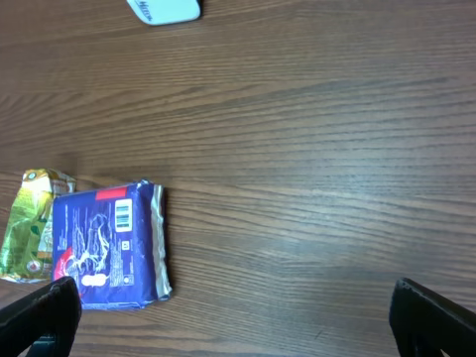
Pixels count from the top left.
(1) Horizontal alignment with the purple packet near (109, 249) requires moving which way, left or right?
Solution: Left
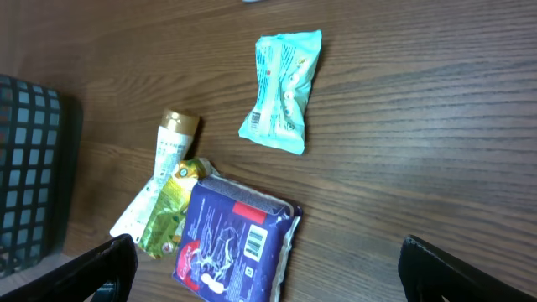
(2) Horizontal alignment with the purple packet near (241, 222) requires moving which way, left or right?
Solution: Left
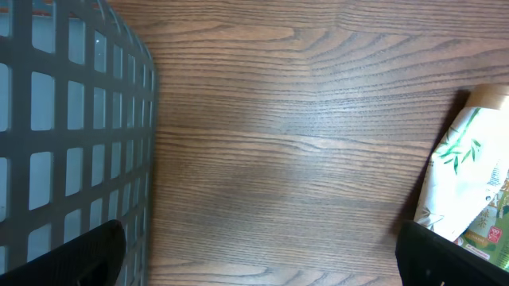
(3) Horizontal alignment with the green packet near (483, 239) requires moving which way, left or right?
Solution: Right
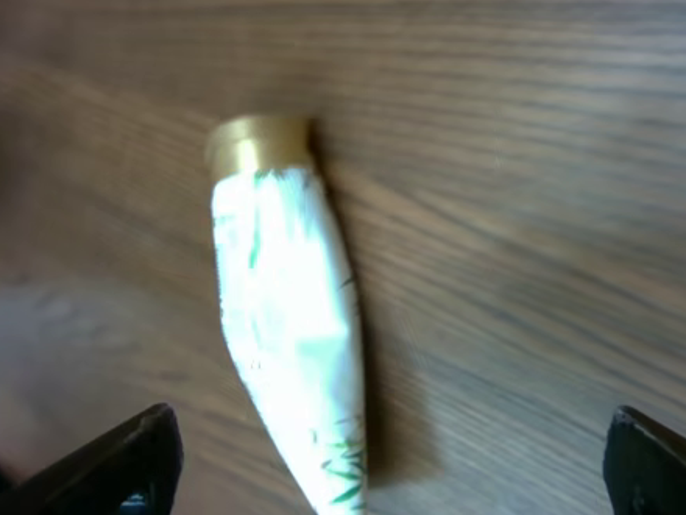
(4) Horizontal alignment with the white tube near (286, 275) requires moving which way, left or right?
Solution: Left
